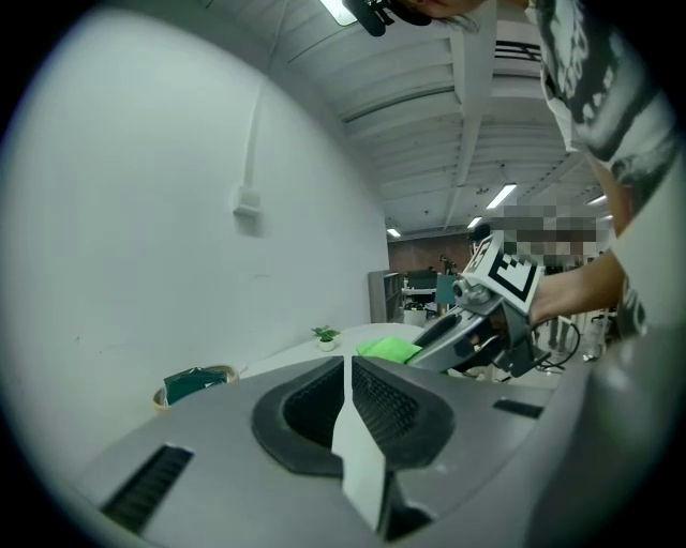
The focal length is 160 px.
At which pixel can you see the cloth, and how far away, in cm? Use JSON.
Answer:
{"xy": [389, 348], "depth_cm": 17.5}

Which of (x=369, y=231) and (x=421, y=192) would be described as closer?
(x=369, y=231)

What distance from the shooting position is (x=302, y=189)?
0.793 m

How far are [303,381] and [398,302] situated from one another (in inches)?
79.95

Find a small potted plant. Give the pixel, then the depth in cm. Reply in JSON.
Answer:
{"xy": [324, 339], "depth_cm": 62.1}

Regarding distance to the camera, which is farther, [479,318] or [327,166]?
[327,166]

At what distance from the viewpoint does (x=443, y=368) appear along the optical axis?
13.9 cm

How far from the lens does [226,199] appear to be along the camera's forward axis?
0.453 m

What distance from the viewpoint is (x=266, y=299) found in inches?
22.90

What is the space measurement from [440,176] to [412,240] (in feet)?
8.449

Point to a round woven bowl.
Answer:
[157,398]

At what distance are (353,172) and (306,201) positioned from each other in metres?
0.880

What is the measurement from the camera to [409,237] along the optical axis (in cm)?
463.7

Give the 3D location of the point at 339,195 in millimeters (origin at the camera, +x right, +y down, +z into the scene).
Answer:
(-38, -597, 1134)

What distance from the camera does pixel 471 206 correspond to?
341.9cm

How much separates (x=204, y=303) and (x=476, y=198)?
4.869 m

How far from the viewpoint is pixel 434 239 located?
4.587 m

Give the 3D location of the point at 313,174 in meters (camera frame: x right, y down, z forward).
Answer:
(-0.186, -0.606, 0.876)

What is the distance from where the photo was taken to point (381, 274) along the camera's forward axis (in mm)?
1435

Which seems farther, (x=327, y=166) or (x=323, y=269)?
(x=327, y=166)
